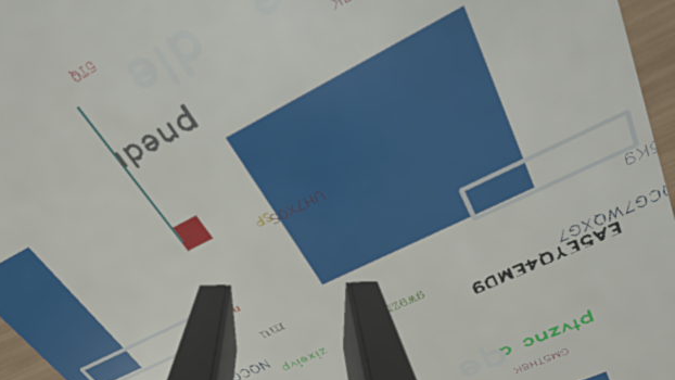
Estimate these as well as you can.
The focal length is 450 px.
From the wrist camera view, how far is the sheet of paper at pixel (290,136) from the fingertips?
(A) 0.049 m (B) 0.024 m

(A) 0.049 m

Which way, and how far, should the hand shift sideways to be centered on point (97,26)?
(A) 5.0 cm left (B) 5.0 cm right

(A) 5.0 cm left

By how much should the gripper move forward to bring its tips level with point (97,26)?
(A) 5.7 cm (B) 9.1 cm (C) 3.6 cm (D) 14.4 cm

(C) 3.6 cm

